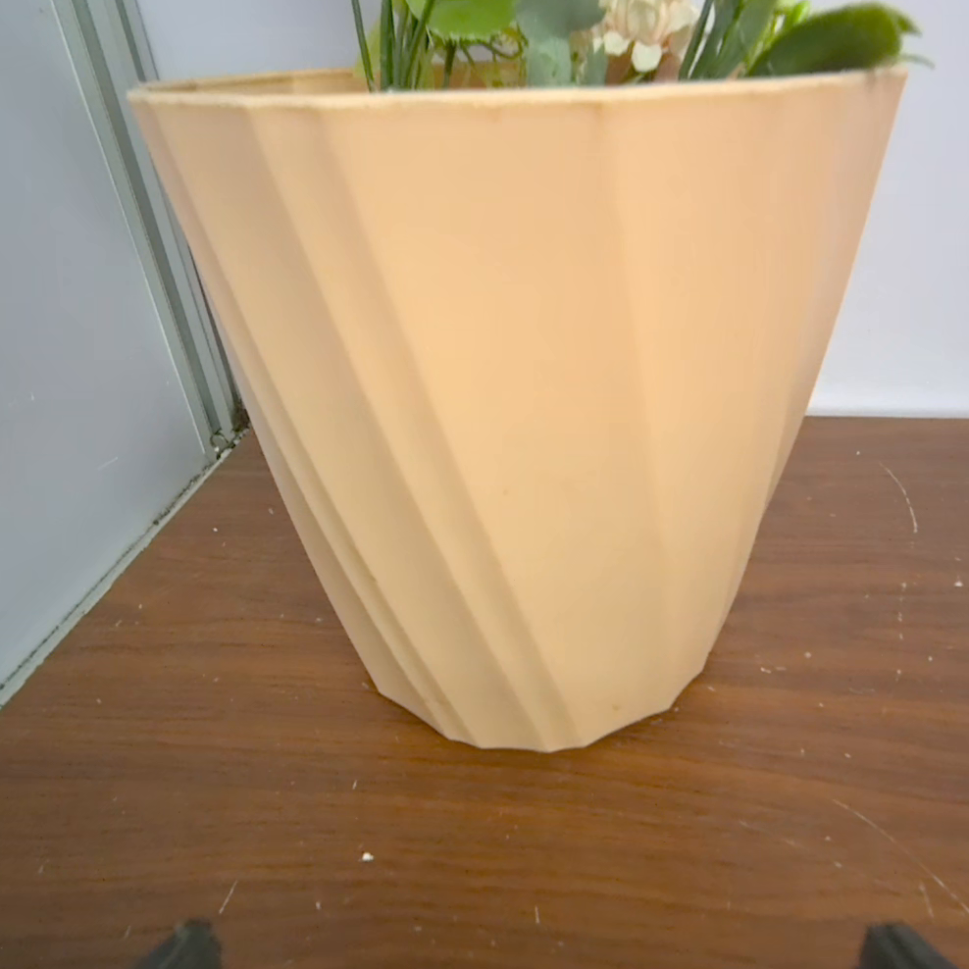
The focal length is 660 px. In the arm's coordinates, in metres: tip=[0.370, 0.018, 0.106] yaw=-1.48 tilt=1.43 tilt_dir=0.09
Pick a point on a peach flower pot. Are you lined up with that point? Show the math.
Peach flower pot: at (508, 408)
Going straight down, the gripper lands: below the picture
Offset right in the picture ≈ -0.005 m
Offset up in the picture ≈ 0.088 m
Picture right, in the arm's axes = (cos(yaw), sin(yaw)) = (cos(-1.48), sin(-1.48)) = (0.091, -0.996)
Picture up, in the arm's axes = (-sin(yaw), cos(yaw)) = (0.996, 0.091)
Move = offset right × picture right + offset up × picture up = -0.005 × (0.091, -0.996) + 0.088 × (0.996, 0.091) = (0.087, 0.013) m
New position = tip + move = (0.370, 0.018) + (0.087, 0.013) = (0.457, 0.031) m
Distance to move = √(0.087² + 0.013²) = 0.088 m
Lined up (within 0.02 m)? 0.088 ≥ 0.02, so no
